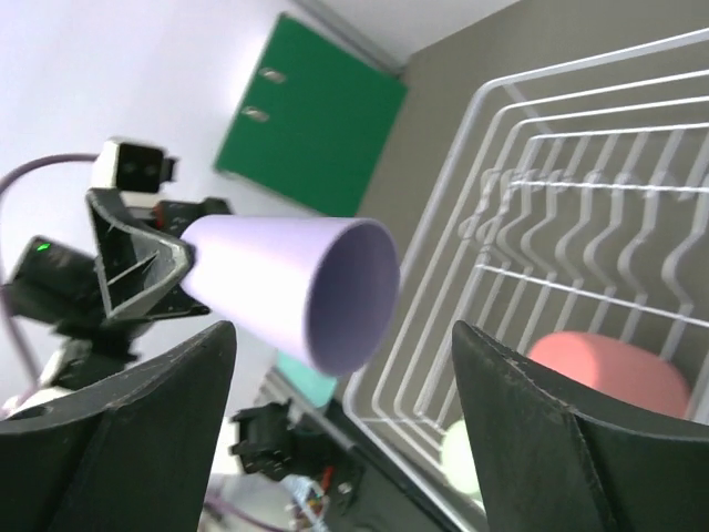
**Question:** what is distance of the surface at (609, 75) to the camera
Write numbers in words.
**Answer:** Forty-nine centimetres

**Question:** How far is the surface at (348, 482) from me, looking through this camera? Write numbers in words.
**Answer:** Fifty-nine centimetres

**Question:** How far does the camera sit from the surface at (483, 63)? Write numbers in words.
**Answer:** Seventy centimetres

